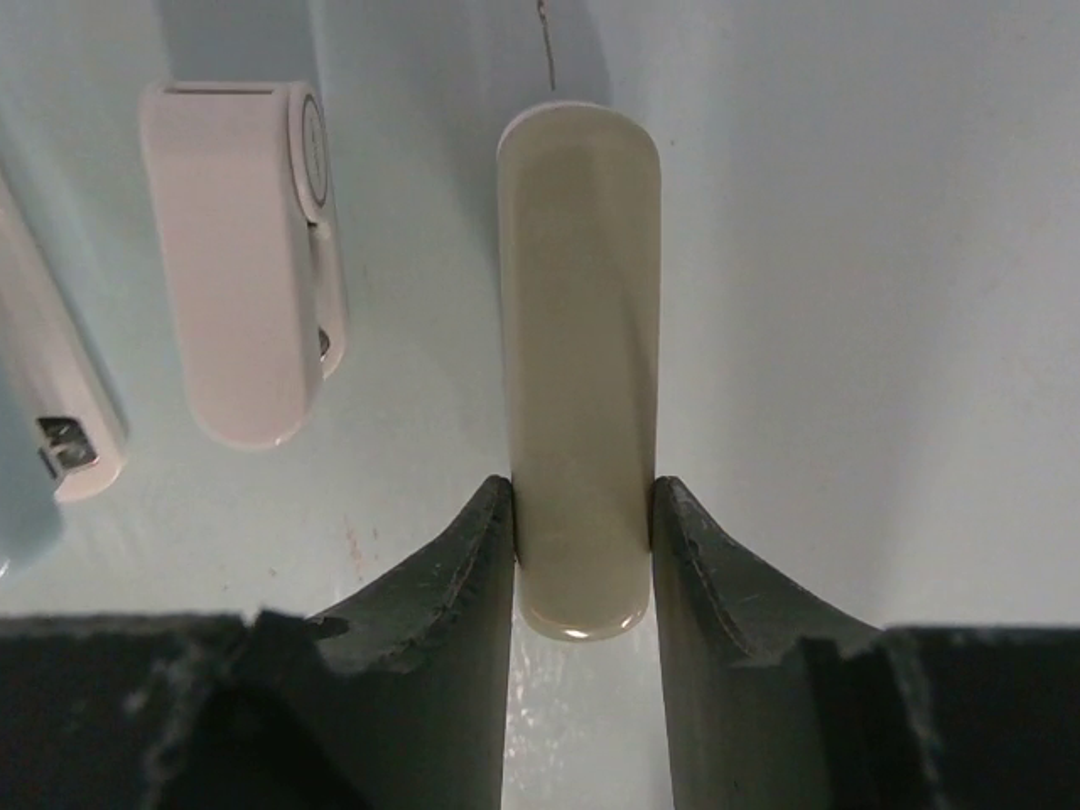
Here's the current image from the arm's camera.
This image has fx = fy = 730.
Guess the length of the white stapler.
About 6.6cm.

